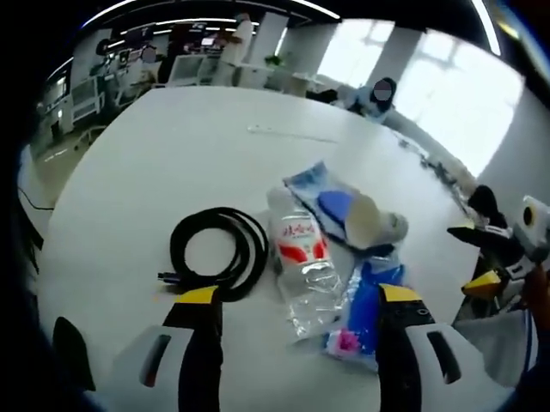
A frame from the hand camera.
1. Say the depth of the surface at (305, 324).
Depth: 15.9cm.
2. Camera distance of the surface at (300, 118)?
The surface at (300, 118) sits about 59.9cm away.
3. Let me know the depth of the surface at (286, 353).
13.7cm.
4. Answer this for the image: the surface at (384, 87) closer to the camera than the surface at (388, 146)?
no
5. So how far is the surface at (300, 118) from the surface at (384, 87)?
roughly 147.5cm
